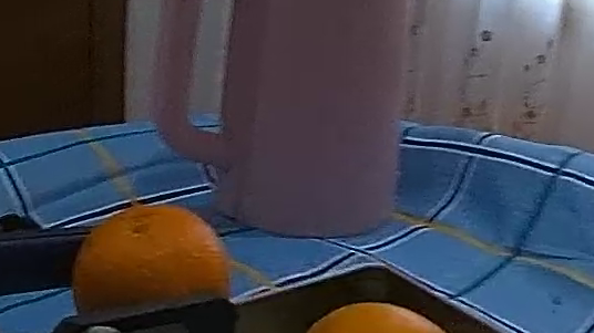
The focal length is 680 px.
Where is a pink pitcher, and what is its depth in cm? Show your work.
Pixel: (301, 151)
Edges: (155, 64), (404, 87)
Apparent size = √((404 − 155)² + (87 − 64)²) = 250 px
True size ≈ 17.0 cm
Depth = focal length × true size ÷ apparent size = 680 × 17.0 ÷ 250 = 46.2 cm
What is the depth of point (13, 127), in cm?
101.1
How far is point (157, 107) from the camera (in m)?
0.430
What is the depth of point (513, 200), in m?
0.494
